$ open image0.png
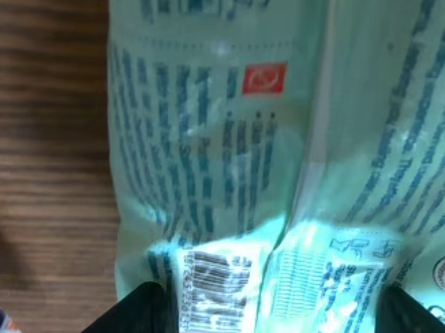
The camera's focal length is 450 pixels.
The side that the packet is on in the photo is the right.
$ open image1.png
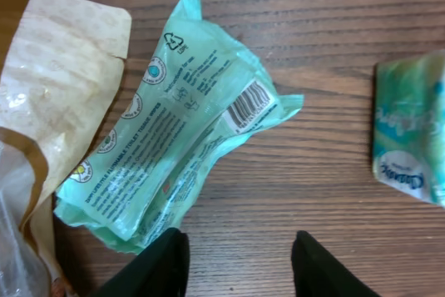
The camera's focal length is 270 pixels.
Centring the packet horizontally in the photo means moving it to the left.
